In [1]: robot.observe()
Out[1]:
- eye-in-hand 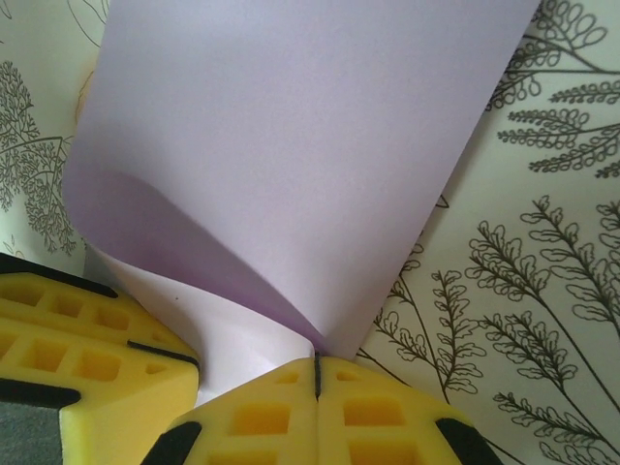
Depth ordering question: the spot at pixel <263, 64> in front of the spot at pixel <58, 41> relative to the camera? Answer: Yep
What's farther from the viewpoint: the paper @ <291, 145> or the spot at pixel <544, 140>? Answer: That would be the paper @ <291, 145>.
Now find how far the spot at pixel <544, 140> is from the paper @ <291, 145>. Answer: Close to 4.8 cm.
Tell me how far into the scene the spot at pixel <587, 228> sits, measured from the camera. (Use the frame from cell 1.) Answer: The depth is 6.1 cm.
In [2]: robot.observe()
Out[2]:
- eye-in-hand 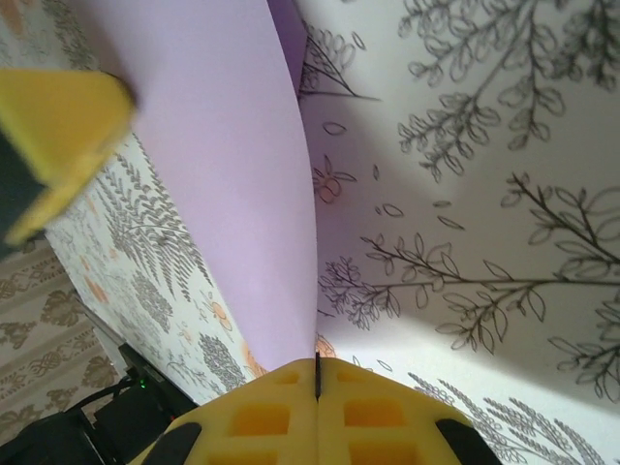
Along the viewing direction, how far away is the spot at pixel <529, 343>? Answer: Close to 8.0 cm.
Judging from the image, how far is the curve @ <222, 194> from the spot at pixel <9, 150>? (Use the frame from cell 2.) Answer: My estimate is 6.1 cm.
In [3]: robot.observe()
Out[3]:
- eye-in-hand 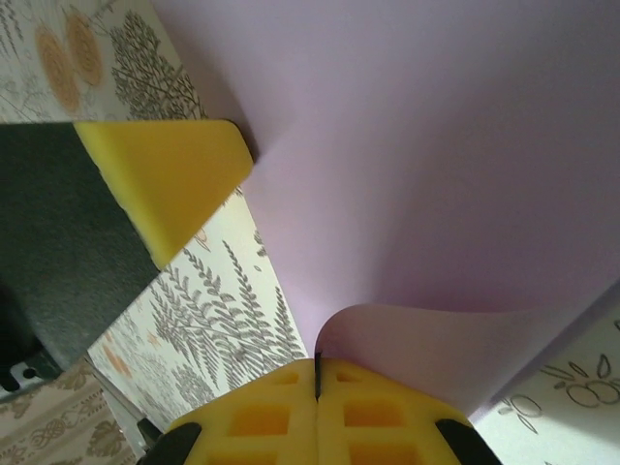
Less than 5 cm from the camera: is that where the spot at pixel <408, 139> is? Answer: Nope
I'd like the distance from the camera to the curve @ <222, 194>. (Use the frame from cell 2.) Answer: 13.3 cm.
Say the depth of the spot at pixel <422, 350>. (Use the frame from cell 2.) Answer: Roughly 10.3 cm.
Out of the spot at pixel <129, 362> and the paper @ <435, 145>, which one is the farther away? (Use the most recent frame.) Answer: The spot at pixel <129, 362> is further away.
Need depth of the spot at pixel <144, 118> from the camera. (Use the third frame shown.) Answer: Maybe 14.3 cm.
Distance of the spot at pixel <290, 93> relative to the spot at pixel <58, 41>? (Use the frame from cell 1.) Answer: Somewhere around 8.6 cm.
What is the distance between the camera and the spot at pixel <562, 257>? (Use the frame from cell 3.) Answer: Around 6.5 cm.
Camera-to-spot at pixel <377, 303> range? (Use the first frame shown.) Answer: Approximately 8.3 cm.
